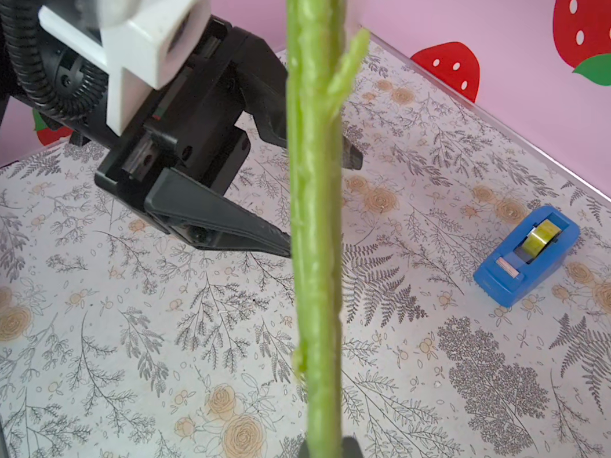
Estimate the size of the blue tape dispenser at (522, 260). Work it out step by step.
Actual size ≈ 12.4 cm
Edges: (489, 294), (566, 217)
Size in the image = √((566 − 489)² + (294 − 217)²) = 109 px
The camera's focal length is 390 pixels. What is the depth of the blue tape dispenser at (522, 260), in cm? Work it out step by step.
Distance from the camera = focal length × actual size ÷ size in the image = 390 × 12.4 ÷ 109 = 44.4 cm
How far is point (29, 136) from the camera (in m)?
0.625
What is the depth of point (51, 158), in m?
0.576
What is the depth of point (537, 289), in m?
0.458
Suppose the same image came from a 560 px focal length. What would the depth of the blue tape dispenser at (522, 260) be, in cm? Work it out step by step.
Distance from the camera = focal length × actual size ÷ size in the image = 560 × 12.4 ÷ 109 = 63.7 cm
